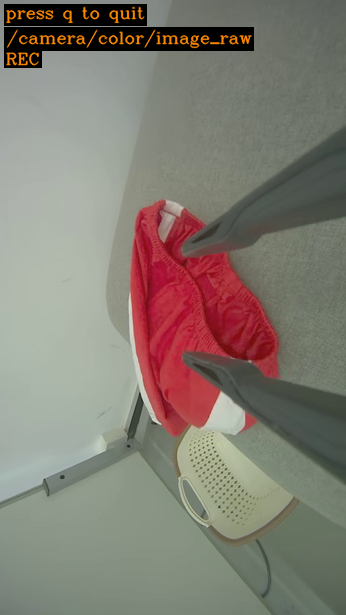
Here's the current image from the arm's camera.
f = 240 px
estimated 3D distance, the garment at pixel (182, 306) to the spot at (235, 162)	0.16 m
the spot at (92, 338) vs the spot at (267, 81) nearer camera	The spot at (267, 81)
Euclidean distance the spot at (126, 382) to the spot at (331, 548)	0.64 m
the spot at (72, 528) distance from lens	0.56 m
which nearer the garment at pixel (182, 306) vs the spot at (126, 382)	The garment at pixel (182, 306)
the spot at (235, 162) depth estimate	0.23 m
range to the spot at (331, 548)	0.44 m
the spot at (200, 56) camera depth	0.27 m
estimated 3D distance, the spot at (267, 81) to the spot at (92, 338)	0.60 m
